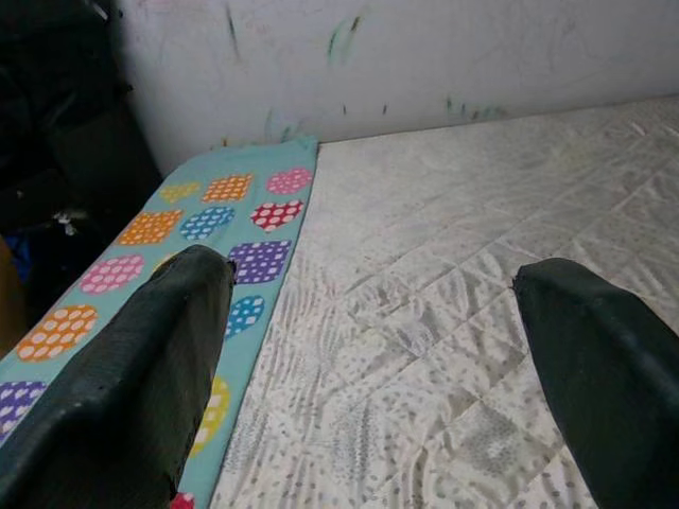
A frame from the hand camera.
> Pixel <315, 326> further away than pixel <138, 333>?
yes
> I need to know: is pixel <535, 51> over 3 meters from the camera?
no
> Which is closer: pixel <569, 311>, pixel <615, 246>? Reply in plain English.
Measured from the camera, the closer of pixel <569, 311> and pixel <615, 246> is pixel <569, 311>.
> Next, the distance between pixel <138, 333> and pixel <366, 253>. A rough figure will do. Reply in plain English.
The 3D distance between pixel <138, 333> and pixel <366, 253> comes to 0.72 meters.
